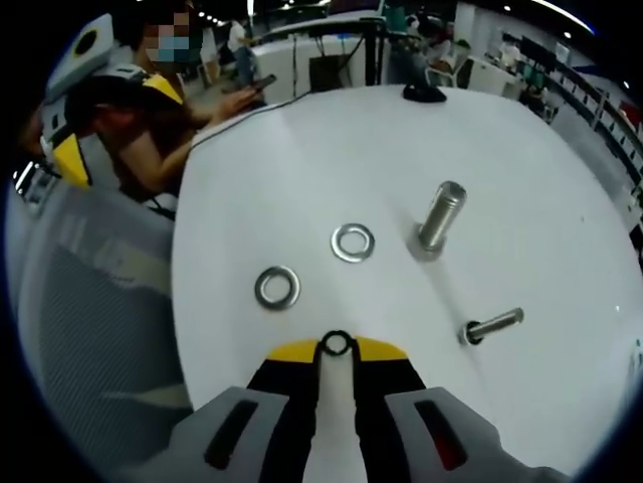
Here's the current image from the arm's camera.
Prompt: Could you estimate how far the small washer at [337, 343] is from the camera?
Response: 13.5 centimeters

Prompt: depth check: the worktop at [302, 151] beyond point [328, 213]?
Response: yes

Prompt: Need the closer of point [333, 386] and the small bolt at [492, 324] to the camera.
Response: the small bolt at [492, 324]

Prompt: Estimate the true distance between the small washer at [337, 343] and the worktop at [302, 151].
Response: 21.9 centimeters

